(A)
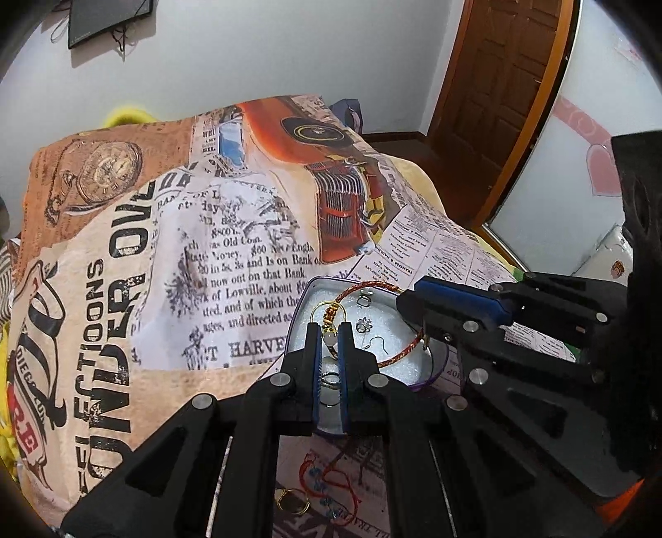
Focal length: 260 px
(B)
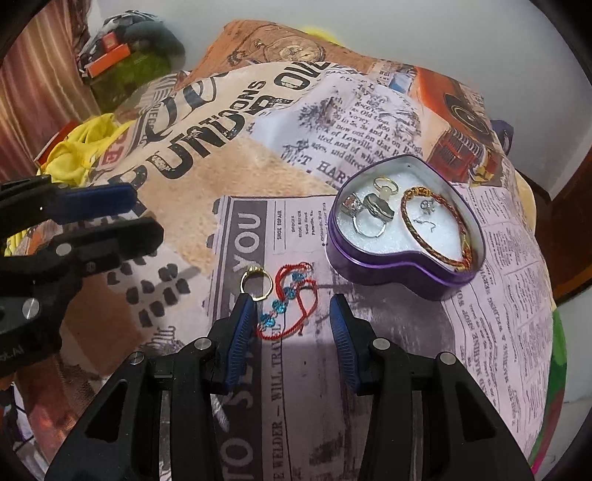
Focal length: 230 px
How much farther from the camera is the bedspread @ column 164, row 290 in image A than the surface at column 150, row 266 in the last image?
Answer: 0.8 in
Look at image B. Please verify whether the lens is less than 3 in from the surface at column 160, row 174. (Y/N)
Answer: N
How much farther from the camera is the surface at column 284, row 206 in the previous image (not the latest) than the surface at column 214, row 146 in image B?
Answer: 2.1 in
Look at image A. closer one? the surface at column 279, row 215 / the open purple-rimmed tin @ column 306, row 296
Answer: the open purple-rimmed tin @ column 306, row 296
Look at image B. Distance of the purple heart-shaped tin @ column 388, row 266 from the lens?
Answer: ~4.3 in
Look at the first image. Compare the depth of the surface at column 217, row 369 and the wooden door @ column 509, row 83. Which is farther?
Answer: the wooden door @ column 509, row 83
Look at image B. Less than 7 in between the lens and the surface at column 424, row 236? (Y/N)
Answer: Y
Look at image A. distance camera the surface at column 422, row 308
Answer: ~4.8 in
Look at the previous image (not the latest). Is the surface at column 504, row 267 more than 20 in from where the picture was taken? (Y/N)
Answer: N
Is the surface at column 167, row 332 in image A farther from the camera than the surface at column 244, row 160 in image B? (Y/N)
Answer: N
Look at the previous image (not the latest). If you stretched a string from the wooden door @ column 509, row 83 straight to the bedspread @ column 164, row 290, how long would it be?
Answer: ~76.2 in
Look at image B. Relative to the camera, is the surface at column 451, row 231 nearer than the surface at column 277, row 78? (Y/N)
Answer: Y
